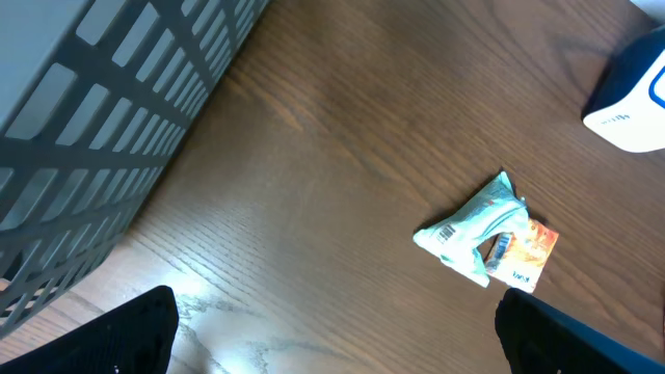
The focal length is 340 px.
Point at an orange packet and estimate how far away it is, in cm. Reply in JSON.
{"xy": [517, 256], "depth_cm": 36.2}
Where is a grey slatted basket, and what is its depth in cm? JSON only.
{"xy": [96, 124], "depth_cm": 14.5}
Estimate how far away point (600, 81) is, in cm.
40.6
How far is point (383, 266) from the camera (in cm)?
36.5
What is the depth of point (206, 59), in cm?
23.2
